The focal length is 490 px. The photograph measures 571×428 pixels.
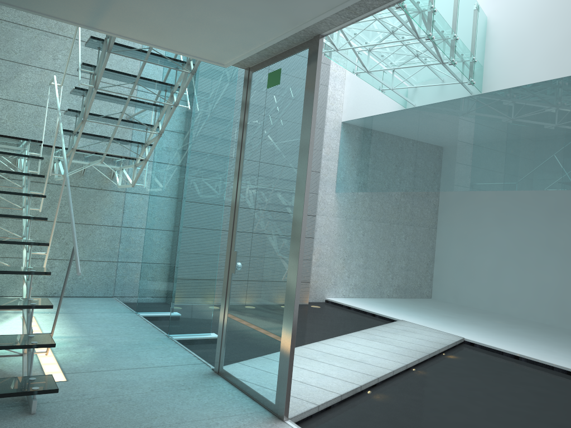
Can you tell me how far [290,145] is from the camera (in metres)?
2.79

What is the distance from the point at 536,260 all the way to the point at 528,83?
124 inches

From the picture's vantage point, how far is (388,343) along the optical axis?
4.64 meters

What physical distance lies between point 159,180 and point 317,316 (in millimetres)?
2605

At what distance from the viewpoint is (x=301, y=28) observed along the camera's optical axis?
2487 mm

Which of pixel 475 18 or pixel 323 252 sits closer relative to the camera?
pixel 475 18

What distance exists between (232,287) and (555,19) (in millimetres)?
4079

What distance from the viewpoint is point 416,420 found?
289 cm

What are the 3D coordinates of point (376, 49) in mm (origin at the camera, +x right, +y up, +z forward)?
(963, 1560, 5222)

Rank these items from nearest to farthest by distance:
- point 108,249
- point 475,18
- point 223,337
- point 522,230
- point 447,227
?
point 223,337
point 475,18
point 108,249
point 522,230
point 447,227

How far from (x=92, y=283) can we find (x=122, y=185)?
1237 millimetres

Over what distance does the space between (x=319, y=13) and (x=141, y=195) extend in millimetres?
3399

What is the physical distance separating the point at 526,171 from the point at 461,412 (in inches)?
106

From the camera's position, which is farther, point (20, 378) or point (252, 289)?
point (252, 289)

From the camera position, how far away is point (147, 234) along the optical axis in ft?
15.9

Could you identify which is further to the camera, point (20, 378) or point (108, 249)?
point (108, 249)

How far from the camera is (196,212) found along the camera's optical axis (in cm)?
387

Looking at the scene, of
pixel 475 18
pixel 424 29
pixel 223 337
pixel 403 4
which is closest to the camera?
pixel 223 337

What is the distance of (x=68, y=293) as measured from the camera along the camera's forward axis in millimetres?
5403

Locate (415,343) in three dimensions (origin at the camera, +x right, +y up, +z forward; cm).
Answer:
(125, -140, 473)

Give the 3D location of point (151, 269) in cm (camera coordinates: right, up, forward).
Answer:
(-124, -68, 461)

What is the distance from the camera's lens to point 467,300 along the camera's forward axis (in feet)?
26.0

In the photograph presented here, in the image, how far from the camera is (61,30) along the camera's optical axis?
537 centimetres
